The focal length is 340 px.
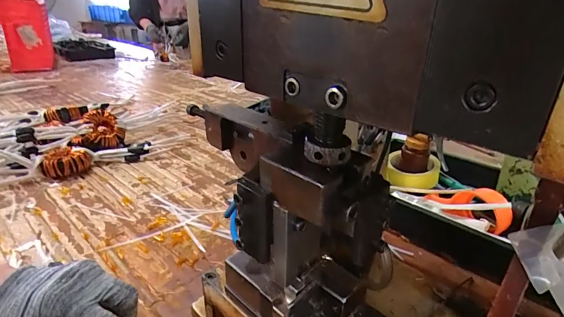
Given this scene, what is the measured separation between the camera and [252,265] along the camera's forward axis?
30.2 centimetres

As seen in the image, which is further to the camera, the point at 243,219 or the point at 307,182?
the point at 243,219

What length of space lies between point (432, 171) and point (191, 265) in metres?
0.421

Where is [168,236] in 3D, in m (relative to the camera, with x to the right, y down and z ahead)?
(-0.177, 0.122, 0.523)

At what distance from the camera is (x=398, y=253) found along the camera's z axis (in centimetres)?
49.5

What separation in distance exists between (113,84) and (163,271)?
1.091m

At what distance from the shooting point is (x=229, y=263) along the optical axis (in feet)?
1.015

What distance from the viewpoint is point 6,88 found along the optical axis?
1.141 meters

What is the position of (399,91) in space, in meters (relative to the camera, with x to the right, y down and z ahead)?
(0.054, -0.031, 0.155)

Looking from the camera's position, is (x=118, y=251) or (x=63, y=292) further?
(x=118, y=251)

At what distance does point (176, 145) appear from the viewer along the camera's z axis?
2.612 ft

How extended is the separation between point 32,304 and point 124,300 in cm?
6.7

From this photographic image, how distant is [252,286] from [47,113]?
0.859m

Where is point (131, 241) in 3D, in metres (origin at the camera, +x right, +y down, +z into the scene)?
(-0.228, 0.127, 0.510)

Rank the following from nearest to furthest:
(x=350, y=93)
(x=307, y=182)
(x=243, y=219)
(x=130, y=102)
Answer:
(x=350, y=93), (x=307, y=182), (x=243, y=219), (x=130, y=102)

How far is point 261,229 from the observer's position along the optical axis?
246 millimetres

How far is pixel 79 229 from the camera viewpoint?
1.747 feet

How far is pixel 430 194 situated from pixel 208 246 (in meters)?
0.364

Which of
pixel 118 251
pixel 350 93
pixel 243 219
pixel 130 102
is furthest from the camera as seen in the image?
pixel 130 102

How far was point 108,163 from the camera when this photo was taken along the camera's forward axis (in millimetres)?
730

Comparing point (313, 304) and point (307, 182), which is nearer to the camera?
point (307, 182)

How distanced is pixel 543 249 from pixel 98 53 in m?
2.017

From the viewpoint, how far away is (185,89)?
124.7 cm
